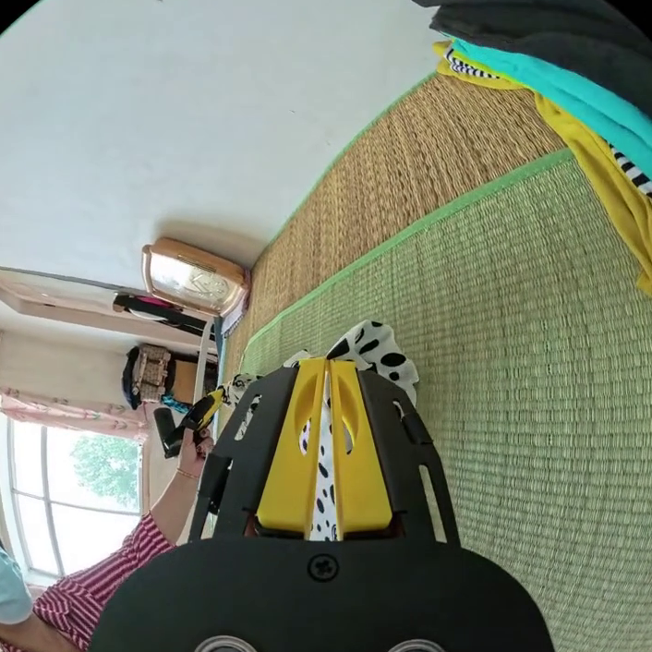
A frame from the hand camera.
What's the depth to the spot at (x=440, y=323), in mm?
Close to 223 mm.
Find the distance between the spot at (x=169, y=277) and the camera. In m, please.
It's roughly 0.814 m from the lens.
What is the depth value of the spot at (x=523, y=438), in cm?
13.8 cm.
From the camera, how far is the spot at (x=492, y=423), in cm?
Somewhere near 16.1 cm.
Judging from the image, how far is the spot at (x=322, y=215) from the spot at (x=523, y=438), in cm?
About 46.5 cm.
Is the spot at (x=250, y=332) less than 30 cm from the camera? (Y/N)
N
